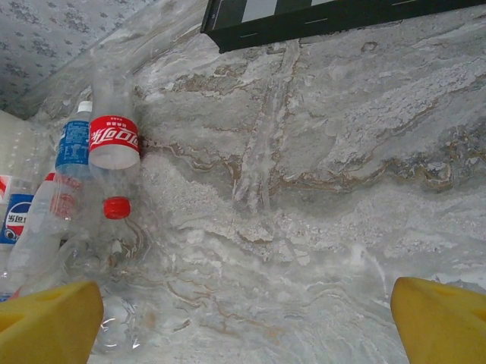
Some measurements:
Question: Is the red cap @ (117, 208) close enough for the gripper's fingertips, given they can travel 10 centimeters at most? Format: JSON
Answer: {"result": false}

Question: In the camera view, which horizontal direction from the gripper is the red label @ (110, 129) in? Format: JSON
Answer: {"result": "left"}

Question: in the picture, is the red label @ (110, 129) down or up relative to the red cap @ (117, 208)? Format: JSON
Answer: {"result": "up"}

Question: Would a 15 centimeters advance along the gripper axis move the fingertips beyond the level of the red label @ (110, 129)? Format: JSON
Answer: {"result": false}

